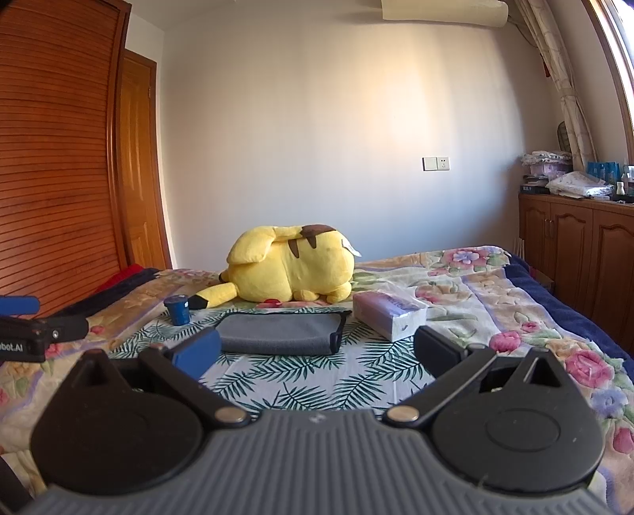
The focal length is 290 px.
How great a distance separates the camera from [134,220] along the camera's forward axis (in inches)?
65.95

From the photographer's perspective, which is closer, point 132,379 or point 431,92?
point 132,379

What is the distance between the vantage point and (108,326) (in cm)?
65.9

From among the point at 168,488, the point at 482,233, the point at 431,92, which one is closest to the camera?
the point at 168,488

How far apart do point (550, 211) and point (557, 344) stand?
3.964ft

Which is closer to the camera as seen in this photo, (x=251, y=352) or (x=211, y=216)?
(x=251, y=352)

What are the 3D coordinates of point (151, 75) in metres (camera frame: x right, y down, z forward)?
(-1.309, -1.451, 1.679)

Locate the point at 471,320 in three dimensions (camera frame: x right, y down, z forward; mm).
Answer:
(349, 138, 599)

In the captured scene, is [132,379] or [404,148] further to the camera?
[404,148]

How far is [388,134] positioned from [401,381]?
1601 mm

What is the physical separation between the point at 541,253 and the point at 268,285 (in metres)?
1.544

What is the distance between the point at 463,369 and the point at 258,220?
1.926 metres

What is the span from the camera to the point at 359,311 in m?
0.640

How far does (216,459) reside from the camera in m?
0.041

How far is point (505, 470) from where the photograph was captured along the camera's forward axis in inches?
1.33

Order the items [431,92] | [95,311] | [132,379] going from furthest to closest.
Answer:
[431,92], [95,311], [132,379]

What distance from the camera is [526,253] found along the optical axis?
154.7 centimetres

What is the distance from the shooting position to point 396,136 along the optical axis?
164.9 centimetres

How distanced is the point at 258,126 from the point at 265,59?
51.1 cm

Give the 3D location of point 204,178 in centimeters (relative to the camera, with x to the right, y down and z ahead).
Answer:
(-81.1, -57.5, 191.1)

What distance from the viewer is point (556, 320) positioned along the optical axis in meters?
0.505

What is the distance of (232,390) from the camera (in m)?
0.419

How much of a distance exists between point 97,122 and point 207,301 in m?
0.870
